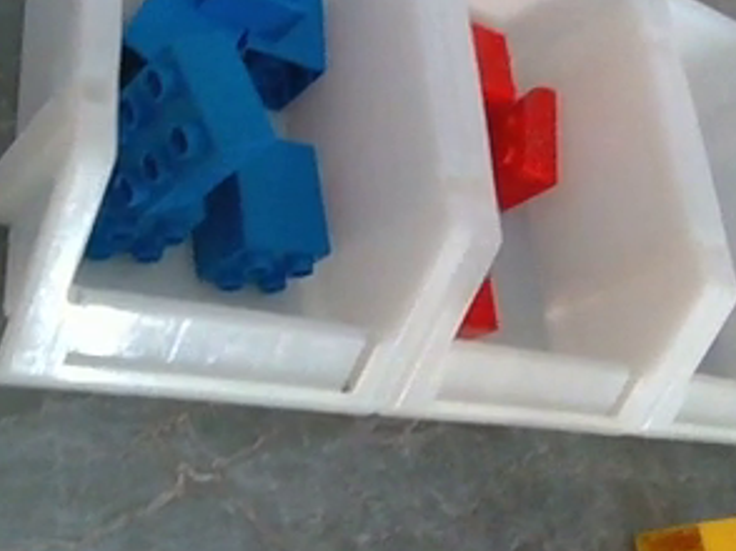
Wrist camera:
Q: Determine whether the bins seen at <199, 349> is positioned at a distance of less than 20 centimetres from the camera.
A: no
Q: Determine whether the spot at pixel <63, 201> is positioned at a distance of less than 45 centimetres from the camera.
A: yes
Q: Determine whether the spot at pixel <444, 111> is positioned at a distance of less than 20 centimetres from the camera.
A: no
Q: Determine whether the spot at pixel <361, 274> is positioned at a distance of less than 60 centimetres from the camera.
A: yes
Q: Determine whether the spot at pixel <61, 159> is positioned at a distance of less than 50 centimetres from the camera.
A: yes
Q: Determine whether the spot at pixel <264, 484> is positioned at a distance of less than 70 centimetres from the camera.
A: yes
